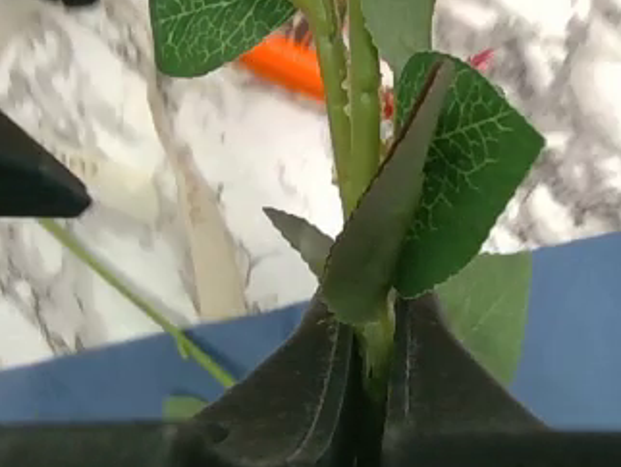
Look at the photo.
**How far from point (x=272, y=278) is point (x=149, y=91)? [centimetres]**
15.2

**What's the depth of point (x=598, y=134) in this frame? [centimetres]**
43.7

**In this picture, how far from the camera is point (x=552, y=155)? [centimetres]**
44.0

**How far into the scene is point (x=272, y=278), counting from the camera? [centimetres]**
45.2

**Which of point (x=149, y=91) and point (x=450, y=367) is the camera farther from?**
point (x=149, y=91)

